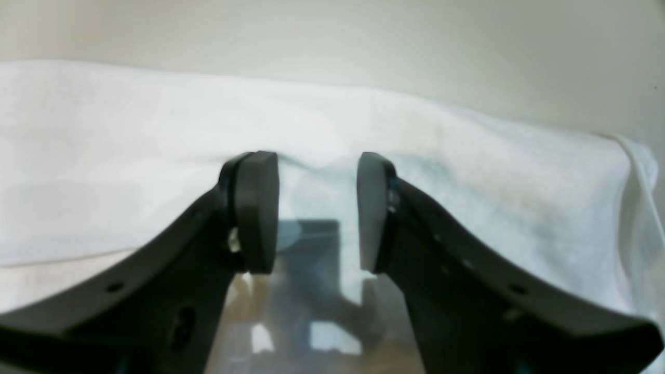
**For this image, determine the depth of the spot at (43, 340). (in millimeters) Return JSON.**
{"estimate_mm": 38}

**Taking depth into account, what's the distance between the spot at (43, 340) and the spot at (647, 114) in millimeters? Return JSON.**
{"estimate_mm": 243}

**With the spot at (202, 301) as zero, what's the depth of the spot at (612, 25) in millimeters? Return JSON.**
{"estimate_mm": 73}

